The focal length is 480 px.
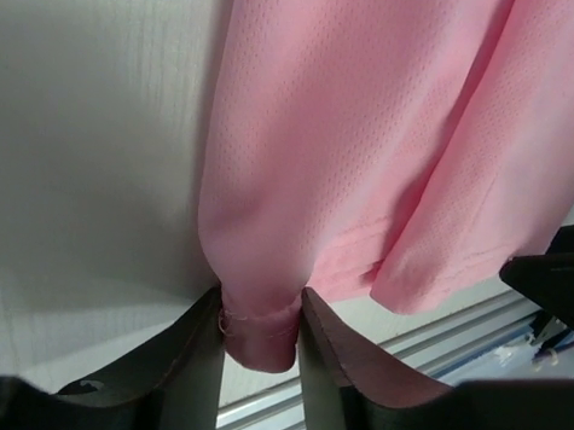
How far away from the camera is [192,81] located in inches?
3.95

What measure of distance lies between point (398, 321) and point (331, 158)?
151 mm

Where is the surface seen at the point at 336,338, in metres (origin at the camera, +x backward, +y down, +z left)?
(-0.097, 0.026, -0.010)

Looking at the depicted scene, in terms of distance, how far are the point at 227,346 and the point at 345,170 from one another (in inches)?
2.54

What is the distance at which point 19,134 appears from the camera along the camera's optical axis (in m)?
0.09

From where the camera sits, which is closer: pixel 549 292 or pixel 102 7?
pixel 102 7

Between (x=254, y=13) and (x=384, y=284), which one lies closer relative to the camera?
(x=254, y=13)

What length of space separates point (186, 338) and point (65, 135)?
0.05 meters

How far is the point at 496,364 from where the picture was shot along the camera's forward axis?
38.2cm

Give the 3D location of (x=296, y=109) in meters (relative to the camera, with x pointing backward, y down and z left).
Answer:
(-0.113, -0.025, -0.002)

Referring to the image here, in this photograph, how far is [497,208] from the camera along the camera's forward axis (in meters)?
0.19

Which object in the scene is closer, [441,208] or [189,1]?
[189,1]

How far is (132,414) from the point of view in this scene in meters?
0.05

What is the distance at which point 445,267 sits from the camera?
17.1 centimetres

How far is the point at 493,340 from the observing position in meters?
0.35

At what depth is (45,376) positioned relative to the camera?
129 mm

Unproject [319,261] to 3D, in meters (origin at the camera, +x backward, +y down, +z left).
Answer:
(-0.154, 0.015, -0.010)

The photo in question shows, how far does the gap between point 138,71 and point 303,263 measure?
0.211 ft

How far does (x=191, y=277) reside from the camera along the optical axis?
0.14 metres

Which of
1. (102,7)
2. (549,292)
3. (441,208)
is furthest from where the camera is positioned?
(549,292)

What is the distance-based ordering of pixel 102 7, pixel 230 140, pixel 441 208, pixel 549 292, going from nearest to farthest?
pixel 102 7
pixel 230 140
pixel 441 208
pixel 549 292

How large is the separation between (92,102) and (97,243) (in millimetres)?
36

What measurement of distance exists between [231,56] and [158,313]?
0.258ft
